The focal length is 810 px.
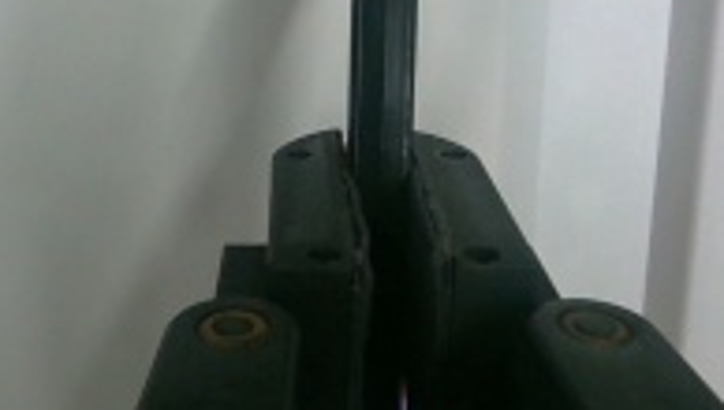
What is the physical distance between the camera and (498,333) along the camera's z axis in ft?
0.266

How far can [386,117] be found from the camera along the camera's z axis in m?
0.096

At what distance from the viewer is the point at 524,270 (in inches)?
3.17

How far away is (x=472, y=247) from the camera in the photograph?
0.273 feet

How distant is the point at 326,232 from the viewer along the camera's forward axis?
85 millimetres

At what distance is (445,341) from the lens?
3.19 inches

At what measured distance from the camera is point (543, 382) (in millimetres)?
72

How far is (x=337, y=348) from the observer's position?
0.080 metres
